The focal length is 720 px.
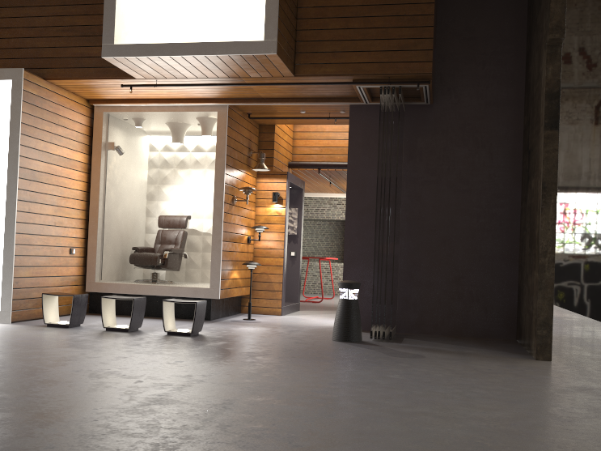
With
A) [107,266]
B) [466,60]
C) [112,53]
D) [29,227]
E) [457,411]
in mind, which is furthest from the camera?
[107,266]

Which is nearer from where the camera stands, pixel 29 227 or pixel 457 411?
pixel 457 411

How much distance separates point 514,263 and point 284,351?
373 centimetres

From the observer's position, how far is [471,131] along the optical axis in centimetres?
943

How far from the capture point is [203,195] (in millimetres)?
11726

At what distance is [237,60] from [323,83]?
115cm

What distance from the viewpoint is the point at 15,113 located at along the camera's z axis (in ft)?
28.3

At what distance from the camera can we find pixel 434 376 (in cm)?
586

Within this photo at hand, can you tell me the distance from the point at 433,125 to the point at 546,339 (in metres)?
3.46

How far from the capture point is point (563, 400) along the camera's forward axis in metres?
5.06

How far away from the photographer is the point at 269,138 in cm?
1161

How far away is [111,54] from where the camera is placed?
7951 millimetres

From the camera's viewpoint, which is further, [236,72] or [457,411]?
[236,72]

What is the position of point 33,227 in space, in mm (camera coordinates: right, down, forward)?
(-3357, 21, 8953)

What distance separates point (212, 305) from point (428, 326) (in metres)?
3.01

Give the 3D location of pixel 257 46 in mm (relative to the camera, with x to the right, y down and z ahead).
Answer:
(-455, -1890, 7623)

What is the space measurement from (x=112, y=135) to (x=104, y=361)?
5.46 m

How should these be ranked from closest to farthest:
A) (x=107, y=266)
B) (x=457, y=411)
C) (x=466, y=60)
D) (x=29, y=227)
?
(x=457, y=411)
(x=29, y=227)
(x=466, y=60)
(x=107, y=266)

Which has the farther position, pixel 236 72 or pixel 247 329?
pixel 247 329

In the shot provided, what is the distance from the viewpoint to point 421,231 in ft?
31.1

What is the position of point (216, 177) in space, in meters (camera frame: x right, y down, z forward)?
(-1.17, -0.66, 9.93)

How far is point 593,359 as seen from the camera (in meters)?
7.47

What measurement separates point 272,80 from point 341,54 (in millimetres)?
913
